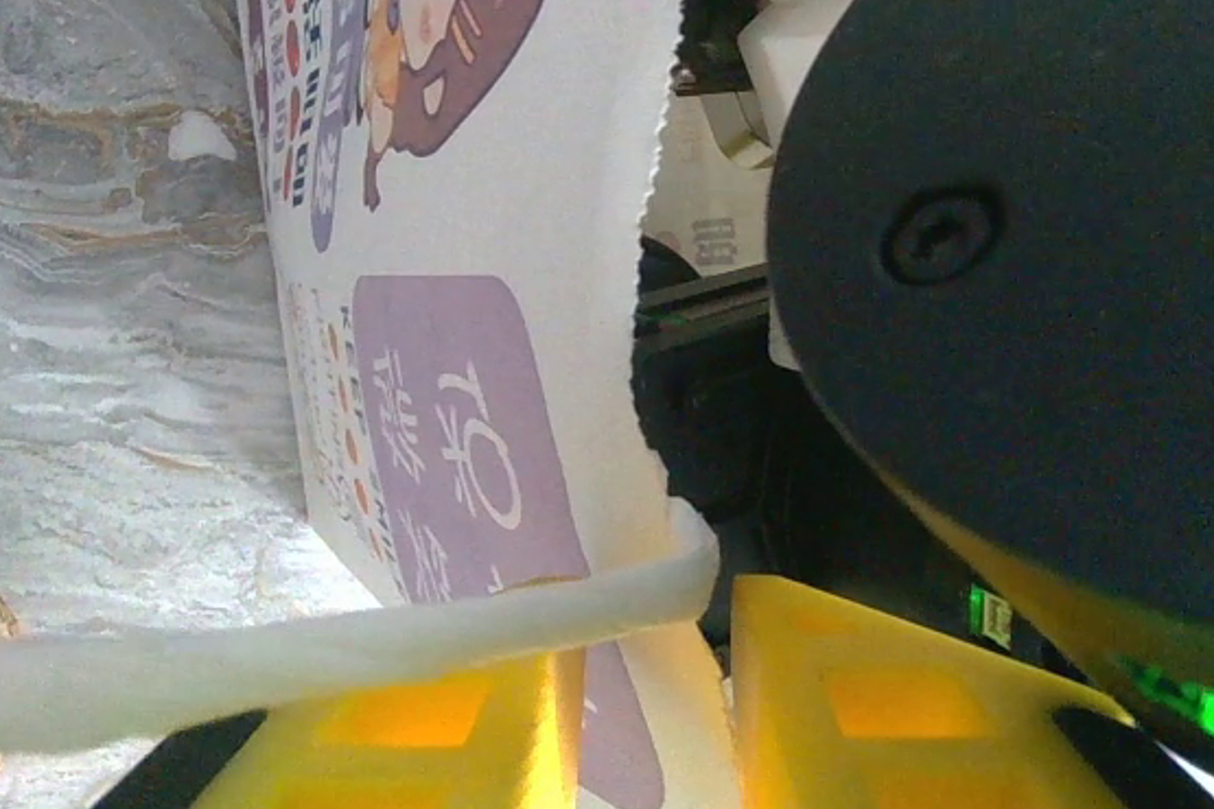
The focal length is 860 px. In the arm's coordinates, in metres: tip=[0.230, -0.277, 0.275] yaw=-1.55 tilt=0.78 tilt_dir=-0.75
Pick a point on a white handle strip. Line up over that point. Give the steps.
White handle strip: at (265, 663)
Going straight down, the gripper lands at: (245, 451)
Offset right in the image ≈ -0.041 m, after correcting for the viewing angle (in raw pixels, the point is right of the landing spot)
Offset up in the image ≈ 0.006 m, after correcting for the viewing angle (in raw pixels, the point is below the landing spot)
Image right, in the arm's axes = (cos(yaw), sin(yaw)) = (cos(-1.55), sin(-1.55)) = (0.021, -1.000)
Image up, in the arm's axes = (-sin(yaw), cos(yaw)) = (1.000, 0.021)
Move = offset right · image right + offset up · image up = -0.041 · (0.021, -1.000) + 0.006 · (1.000, 0.021) = (0.005, 0.041) m
New position = tip + move = (0.230, -0.277) + (0.005, 0.041) = (0.235, -0.236) m
Length of the move = √(0.005² + 0.041²) = 0.041 m
Lined up already (within 0.02 m)? 0.041 ≥ 0.02, so no
